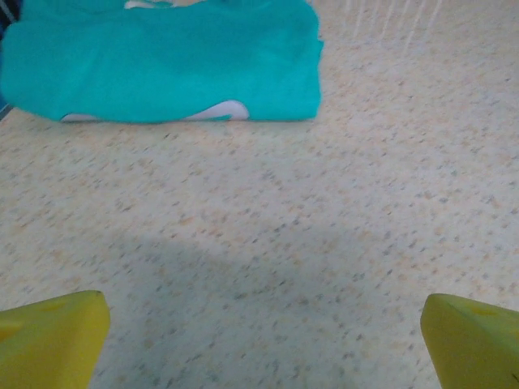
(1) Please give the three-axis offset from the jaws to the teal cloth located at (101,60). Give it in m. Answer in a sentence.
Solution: The teal cloth located at (101,60) is 0.111 m to the left, 0.057 m up and 0.160 m forward.
